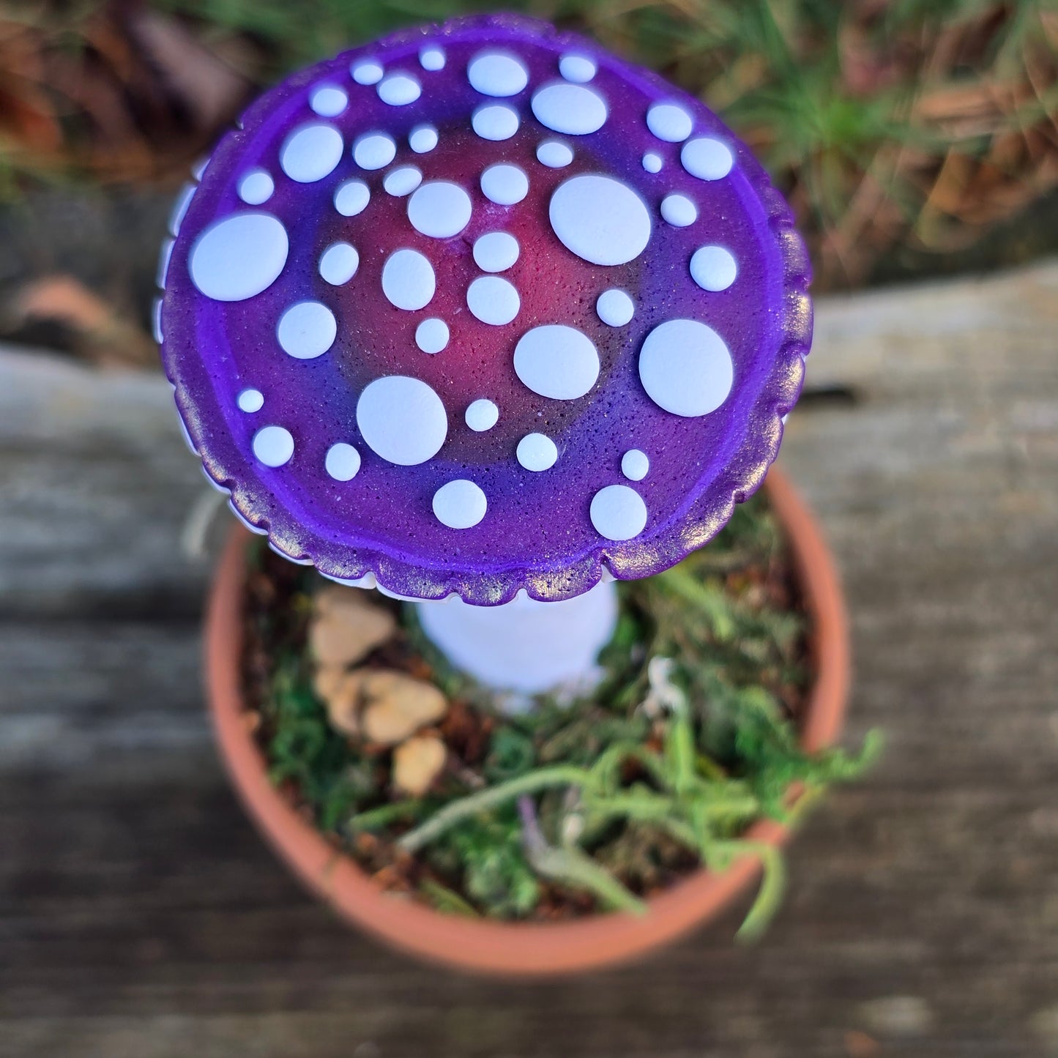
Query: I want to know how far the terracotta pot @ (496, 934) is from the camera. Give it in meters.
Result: 0.209 m, roughly.
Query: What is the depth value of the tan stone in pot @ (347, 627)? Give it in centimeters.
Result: It's about 21.5 cm away.
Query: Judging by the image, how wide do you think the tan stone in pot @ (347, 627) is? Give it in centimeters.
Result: About 1.2 cm, judging by the image.
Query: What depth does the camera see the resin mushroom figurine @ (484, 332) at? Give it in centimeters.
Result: That's 15.3 cm.
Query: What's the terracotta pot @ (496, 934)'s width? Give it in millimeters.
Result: roughly 84 mm
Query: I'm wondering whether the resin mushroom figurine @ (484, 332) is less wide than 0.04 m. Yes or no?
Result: No
